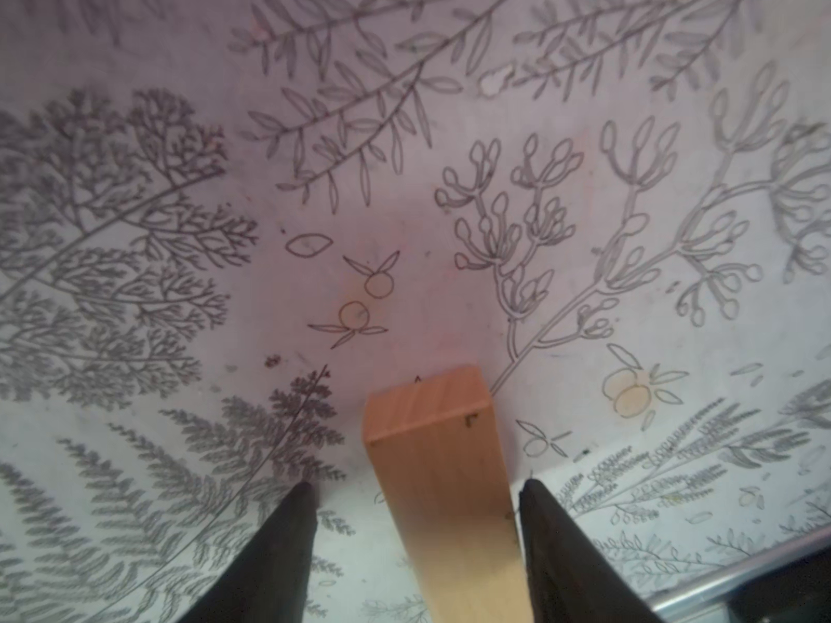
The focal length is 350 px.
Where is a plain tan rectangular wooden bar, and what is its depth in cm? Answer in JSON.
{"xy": [431, 437], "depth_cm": 7.7}
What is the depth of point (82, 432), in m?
0.086
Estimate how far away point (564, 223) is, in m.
0.080
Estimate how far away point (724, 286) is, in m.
0.091
